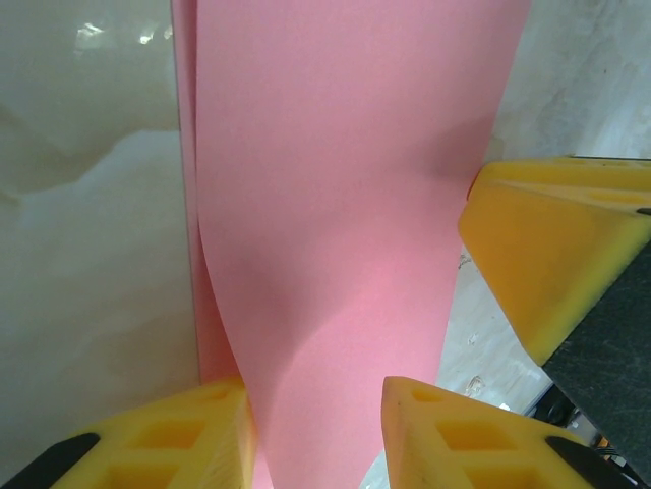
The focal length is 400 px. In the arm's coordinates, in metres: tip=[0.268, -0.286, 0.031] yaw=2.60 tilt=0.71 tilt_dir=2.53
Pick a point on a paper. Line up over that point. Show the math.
Paper: pixel (347, 112)
Where the gripper would land: (285, 359)
Offset right in the picture ≈ 0.019 m
Offset up in the picture ≈ 0.059 m
Picture right, in the arm's axes = (cos(yaw), sin(yaw)) = (cos(2.60), sin(2.60)) = (-0.857, 0.516)
Picture up, in the arm's axes = (-sin(yaw), cos(yaw)) = (-0.516, -0.857)
Move = offset right · picture right + offset up · picture up = 0.019 · (-0.857, 0.516) + 0.059 · (-0.516, -0.857) = (-0.047, -0.041) m
Target = tip + move = (0.268, -0.286) + (-0.047, -0.041) = (0.221, -0.327) m
Distance to move = √((-0.047)² + (-0.041)²) = 0.062 m
Lined up already (within 0.02 m)? 0.062 ≥ 0.02, so no
